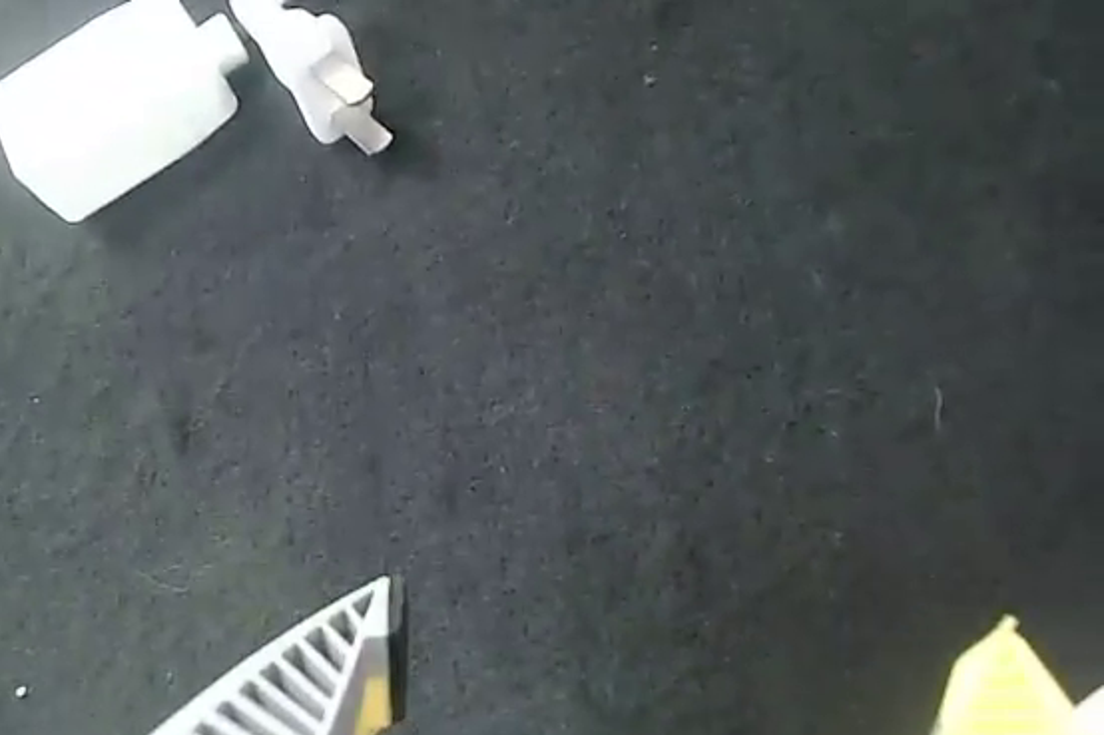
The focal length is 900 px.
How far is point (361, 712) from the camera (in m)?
0.113
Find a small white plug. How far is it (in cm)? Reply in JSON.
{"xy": [309, 48], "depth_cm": 19.2}
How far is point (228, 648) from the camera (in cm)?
18.7
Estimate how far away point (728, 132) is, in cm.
17.8
